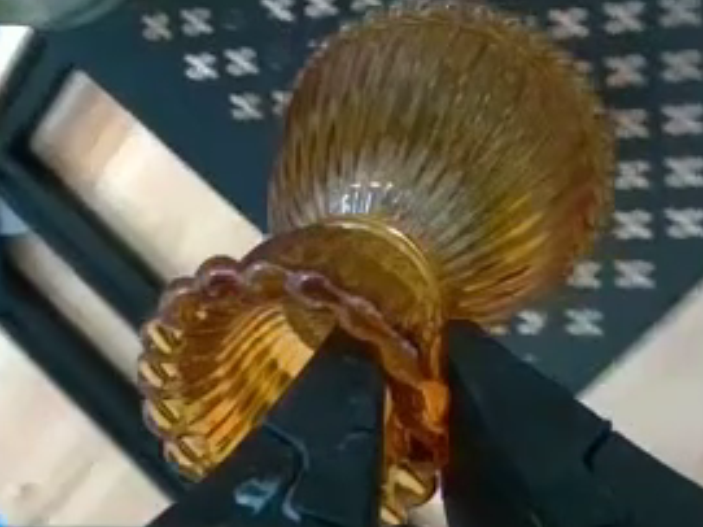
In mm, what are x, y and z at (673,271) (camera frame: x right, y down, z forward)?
(70, 2, 185)

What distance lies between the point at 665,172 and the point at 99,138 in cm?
27.4

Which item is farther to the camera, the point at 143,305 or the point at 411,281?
the point at 143,305

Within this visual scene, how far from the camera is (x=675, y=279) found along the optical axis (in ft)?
0.609

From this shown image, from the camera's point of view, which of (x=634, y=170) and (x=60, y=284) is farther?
(x=60, y=284)

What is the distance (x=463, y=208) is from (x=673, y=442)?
238 millimetres

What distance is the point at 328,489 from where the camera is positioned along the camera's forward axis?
0.065 metres

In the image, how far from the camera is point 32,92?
1.253ft

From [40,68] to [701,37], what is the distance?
30.0cm

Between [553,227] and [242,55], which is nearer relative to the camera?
[553,227]

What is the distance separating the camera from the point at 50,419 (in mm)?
433

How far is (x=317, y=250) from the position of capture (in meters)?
0.112

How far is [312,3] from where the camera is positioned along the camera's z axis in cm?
19.7

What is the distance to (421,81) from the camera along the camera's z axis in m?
0.136

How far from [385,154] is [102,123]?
275mm

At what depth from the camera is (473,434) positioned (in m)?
0.079

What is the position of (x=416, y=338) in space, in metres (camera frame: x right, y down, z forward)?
(0.008, 0.009, 0.103)

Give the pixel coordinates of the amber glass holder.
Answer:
(387, 250)
